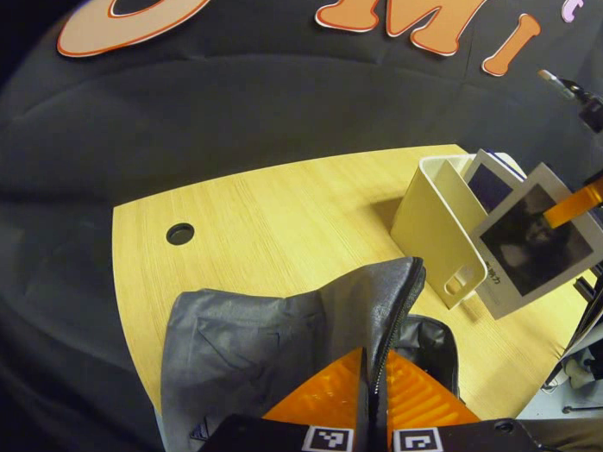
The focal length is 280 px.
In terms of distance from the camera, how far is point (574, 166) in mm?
814

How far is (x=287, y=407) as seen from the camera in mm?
80

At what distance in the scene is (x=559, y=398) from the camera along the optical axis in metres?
0.61

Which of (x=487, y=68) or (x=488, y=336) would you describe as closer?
(x=488, y=336)

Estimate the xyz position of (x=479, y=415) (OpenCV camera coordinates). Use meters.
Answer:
(0.257, 0.345, 0.268)

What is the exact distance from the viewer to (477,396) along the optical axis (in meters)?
0.29

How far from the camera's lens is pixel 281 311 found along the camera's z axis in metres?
0.38

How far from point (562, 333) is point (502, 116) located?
0.95 meters

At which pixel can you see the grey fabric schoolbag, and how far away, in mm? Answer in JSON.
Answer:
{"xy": [266, 348], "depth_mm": 331}

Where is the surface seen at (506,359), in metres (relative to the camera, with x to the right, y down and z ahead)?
(0.357, 0.278, 0.340)

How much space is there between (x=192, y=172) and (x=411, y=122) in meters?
0.60

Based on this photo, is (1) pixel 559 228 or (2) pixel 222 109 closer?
(1) pixel 559 228

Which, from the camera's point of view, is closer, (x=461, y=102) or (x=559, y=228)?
(x=559, y=228)

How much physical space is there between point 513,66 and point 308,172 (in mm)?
782

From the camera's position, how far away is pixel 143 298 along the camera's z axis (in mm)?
387

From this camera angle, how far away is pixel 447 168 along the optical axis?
44.0cm

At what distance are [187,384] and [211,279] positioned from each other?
0.20 meters

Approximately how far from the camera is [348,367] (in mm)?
109
